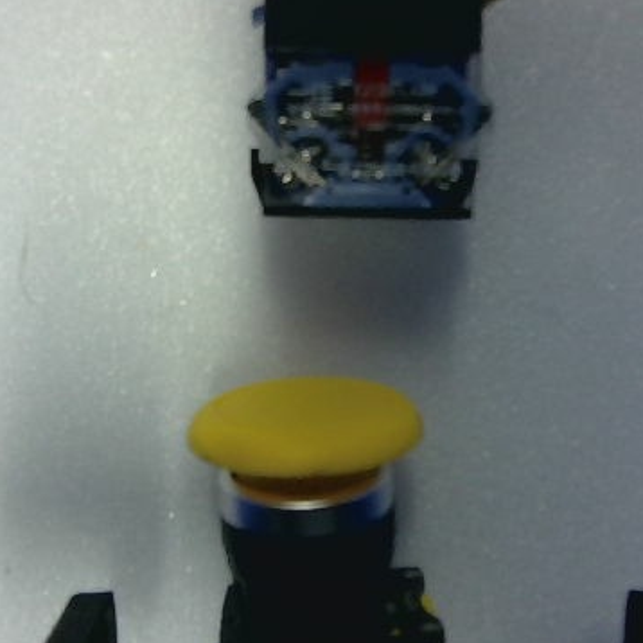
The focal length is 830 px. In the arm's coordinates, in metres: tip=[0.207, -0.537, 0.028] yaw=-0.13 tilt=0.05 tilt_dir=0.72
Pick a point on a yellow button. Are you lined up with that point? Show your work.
Yellow button: at (306, 424)
Spot straight below the gripper: (378, 609)
Error right in the image ≈ -0.013 m
Error up in the image ≈ 0.040 m
Image right, in the arm's axes = (cos(yaw), sin(yaw)) = (cos(-0.13), sin(-0.13)) = (0.992, -0.130)
Image up, in the arm's axes = (-sin(yaw), cos(yaw)) = (0.130, 0.992)
Move = error right × image right + error up × image up = -0.013 × (0.992, -0.130) + 0.040 × (0.130, 0.992) = (-0.008, 0.041) m
Goal = tip + move = (0.207, -0.537) + (-0.008, 0.041) = (0.199, -0.496) m
Distance to move = √((-0.008)² + 0.041²) = 0.042 m
Lined up (within 0.02 m)? 0.042 ≥ 0.02, so no
